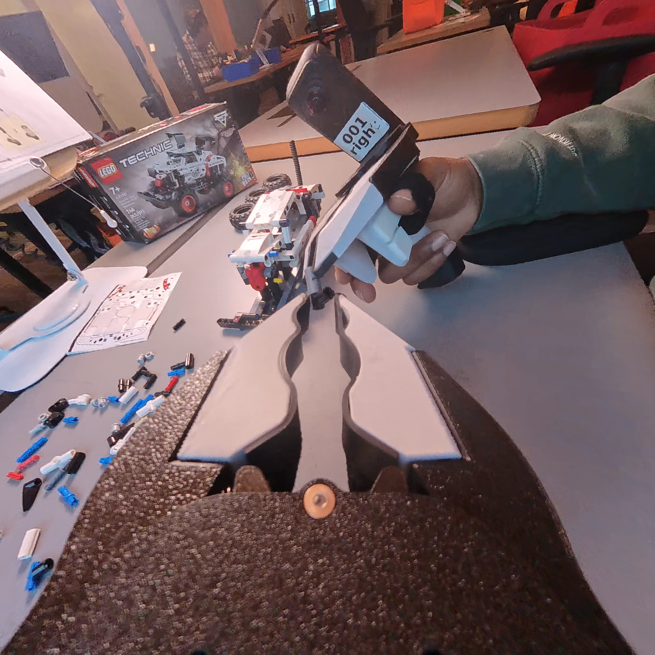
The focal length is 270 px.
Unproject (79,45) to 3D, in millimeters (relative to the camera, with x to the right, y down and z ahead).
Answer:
(-2763, -3151, 3068)

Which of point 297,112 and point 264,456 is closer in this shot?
point 264,456

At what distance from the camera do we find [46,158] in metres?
0.337

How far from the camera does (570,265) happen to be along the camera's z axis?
262 millimetres

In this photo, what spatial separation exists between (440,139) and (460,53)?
0.710m

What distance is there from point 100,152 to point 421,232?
502 mm

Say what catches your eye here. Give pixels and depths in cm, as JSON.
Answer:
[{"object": "half-built truck", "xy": [276, 232], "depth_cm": 29.6}, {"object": "grey desk", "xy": [496, 354], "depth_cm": 21.8}]

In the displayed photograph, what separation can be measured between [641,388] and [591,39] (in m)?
0.949

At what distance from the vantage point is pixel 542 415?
0.598 ft

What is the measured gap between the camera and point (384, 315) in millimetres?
271

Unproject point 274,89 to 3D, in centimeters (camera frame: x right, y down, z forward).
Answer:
(-62.8, -283.9, 327.5)

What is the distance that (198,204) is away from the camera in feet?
1.757

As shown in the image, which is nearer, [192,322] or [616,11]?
[192,322]

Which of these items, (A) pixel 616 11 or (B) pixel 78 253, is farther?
(B) pixel 78 253

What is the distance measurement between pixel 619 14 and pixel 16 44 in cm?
209.4

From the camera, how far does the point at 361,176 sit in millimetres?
212

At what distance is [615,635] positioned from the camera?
4.1cm

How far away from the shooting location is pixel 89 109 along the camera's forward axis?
1488 millimetres
